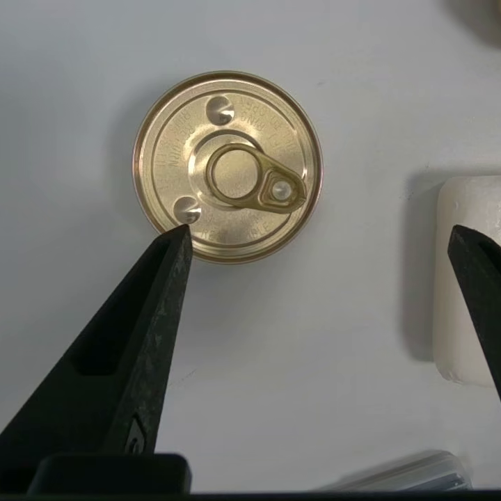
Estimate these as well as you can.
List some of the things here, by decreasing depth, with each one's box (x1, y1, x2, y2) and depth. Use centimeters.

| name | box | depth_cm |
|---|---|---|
| clear plastic tube | [320, 451, 471, 491] | 20.6 |
| gold tin can | [133, 72, 322, 264] | 15.9 |

